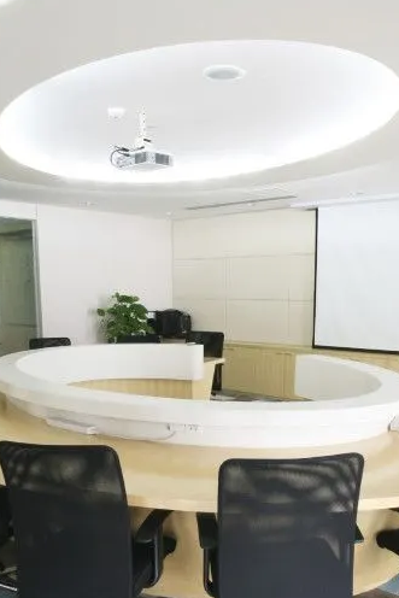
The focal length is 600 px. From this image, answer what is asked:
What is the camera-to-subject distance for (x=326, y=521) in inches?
87.0

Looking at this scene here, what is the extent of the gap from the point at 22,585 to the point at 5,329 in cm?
720

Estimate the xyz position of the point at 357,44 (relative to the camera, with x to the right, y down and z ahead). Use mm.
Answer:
(792, -1228, 3224)

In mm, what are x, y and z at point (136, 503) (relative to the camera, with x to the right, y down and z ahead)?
(-273, 882, 2503)

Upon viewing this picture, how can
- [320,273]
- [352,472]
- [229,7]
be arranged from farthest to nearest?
[320,273], [229,7], [352,472]

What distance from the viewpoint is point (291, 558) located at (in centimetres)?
220

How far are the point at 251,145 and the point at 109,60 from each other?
249cm

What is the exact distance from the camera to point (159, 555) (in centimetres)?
262

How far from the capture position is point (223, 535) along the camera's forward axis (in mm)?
2180

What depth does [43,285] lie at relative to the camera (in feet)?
30.9

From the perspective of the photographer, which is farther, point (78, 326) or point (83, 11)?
point (78, 326)

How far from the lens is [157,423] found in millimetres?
3355

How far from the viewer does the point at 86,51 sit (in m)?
3.39

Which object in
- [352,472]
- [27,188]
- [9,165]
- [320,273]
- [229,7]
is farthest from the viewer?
[320,273]

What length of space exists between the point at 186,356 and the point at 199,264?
14.8 ft

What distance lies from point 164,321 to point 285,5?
791 centimetres

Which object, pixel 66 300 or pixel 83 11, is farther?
pixel 66 300

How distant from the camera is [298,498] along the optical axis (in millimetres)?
2170

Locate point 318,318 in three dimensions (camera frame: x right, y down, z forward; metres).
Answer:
(1.88, 0.34, 9.47)

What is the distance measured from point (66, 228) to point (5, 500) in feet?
23.2

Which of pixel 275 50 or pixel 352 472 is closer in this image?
pixel 352 472

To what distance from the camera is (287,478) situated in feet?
7.03

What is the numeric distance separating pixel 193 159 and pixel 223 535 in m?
5.59
